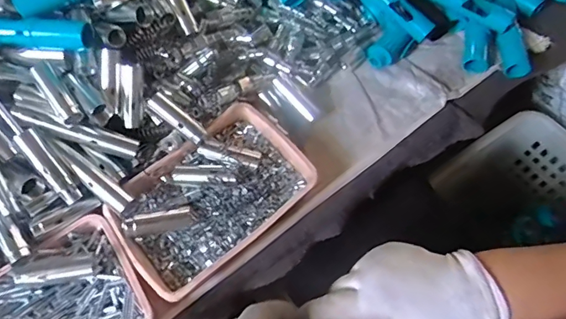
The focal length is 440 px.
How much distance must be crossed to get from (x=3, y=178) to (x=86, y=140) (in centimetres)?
8.4

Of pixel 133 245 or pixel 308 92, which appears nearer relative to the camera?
pixel 133 245

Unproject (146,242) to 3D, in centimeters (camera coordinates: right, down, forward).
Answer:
(-14.6, 8.7, 47.1)

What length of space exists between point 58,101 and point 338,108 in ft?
1.069

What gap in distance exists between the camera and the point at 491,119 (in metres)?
1.071

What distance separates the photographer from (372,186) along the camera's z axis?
20.84 inches

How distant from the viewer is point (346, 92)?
57.7 centimetres

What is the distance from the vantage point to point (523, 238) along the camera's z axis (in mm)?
766

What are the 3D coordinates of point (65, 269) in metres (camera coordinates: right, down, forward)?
(-0.206, 0.103, 0.417)

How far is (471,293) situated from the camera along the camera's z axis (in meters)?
0.340

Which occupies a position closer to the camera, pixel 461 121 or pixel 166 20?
pixel 166 20

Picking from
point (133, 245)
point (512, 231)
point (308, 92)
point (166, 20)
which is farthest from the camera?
point (512, 231)

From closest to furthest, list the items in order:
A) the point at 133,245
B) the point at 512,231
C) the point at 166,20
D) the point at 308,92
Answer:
the point at 133,245 → the point at 166,20 → the point at 308,92 → the point at 512,231

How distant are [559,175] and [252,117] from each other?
0.724 m

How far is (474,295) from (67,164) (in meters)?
0.393

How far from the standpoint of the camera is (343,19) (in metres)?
0.623

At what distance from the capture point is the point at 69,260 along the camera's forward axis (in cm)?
42.1

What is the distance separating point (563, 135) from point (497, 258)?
594mm

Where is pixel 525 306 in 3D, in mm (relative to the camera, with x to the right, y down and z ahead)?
(186, 112, 358)

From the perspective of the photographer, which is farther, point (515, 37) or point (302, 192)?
point (515, 37)

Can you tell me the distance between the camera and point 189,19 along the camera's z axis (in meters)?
0.512

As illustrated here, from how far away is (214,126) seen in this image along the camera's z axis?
511mm

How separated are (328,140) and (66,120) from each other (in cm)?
29.5
